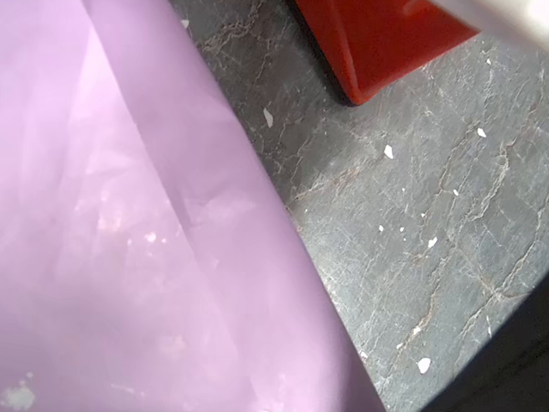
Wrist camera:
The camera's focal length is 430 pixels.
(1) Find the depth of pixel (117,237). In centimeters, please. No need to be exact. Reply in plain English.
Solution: 7 cm from the camera.
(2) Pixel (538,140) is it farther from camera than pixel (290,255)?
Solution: yep
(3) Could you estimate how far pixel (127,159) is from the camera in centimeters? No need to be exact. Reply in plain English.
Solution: It's 7 cm away.
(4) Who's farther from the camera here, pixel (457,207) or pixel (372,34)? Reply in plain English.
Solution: It's pixel (457,207).
